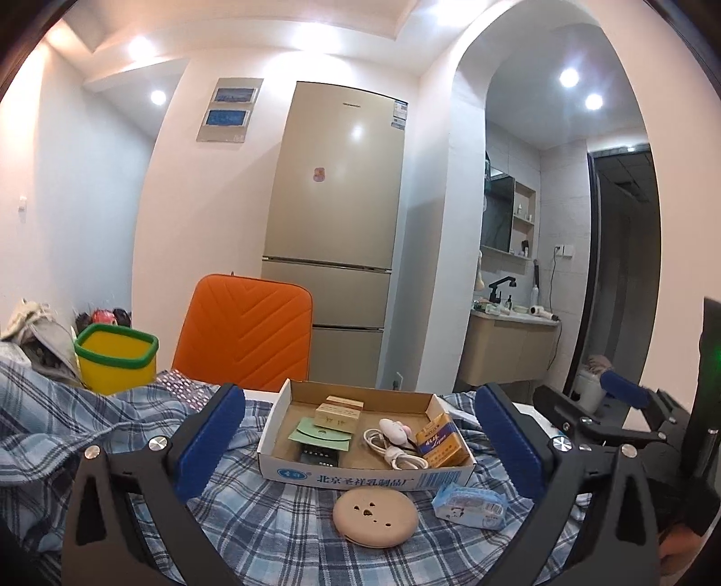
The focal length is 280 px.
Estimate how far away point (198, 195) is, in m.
1.332
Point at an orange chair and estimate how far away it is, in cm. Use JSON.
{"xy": [245, 333], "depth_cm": 63.0}
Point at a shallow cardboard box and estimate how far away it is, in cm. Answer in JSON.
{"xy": [360, 478], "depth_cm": 24.8}
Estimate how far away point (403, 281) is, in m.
1.648
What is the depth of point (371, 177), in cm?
106.1
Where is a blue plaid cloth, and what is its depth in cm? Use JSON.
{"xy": [253, 528], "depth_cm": 17.5}
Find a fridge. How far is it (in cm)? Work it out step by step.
Location: (333, 225)
Endpoints: (267, 226), (395, 241)
Span in pixels = sqrt((395 - 267)^2 + (241 - 226)^2) = 129 px
Real span: about 52.1 cm
Distance from the camera = focal length * real span / span in pixels = 280 * 52.1 / 129 = 113.1 cm
